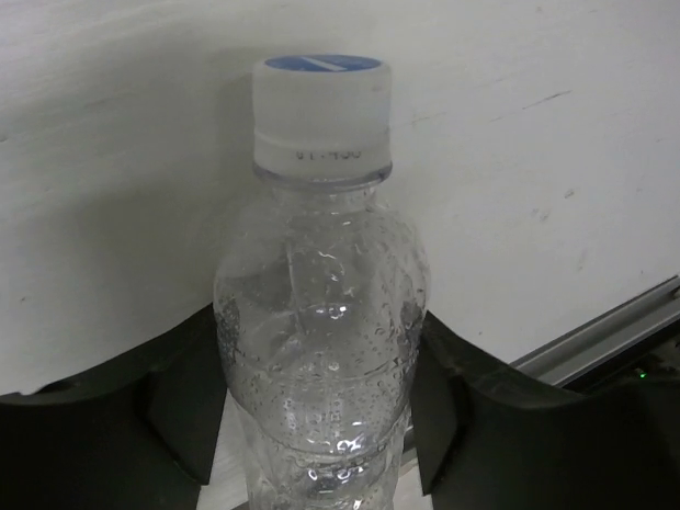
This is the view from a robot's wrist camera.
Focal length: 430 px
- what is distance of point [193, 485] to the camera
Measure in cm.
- About 9.9 centimeters.
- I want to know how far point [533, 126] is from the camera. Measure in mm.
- It's roughly 171 millimeters from the lens.
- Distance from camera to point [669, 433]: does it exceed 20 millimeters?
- yes
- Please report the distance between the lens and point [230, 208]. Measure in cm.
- Roughly 13.5 centimeters.
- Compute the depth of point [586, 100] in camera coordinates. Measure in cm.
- The camera is 17.6 centimeters from point [586, 100].
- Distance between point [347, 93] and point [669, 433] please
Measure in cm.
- Roughly 9.0 centimeters in a straight line.
